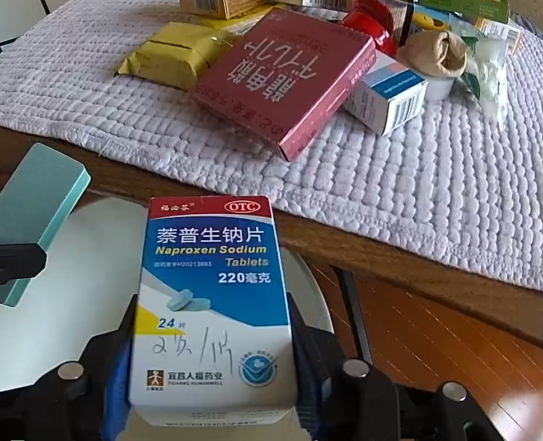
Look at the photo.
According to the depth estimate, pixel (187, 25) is 23 cm from the camera.
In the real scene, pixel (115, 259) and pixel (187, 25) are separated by 22 cm, point to point.
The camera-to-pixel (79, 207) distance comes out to 26 cm.
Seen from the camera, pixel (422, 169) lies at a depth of 18 cm.
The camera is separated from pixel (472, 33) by 19 cm.
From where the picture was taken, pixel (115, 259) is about 30 cm away.
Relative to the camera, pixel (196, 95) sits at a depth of 19 cm.
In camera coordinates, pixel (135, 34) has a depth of 27 cm.
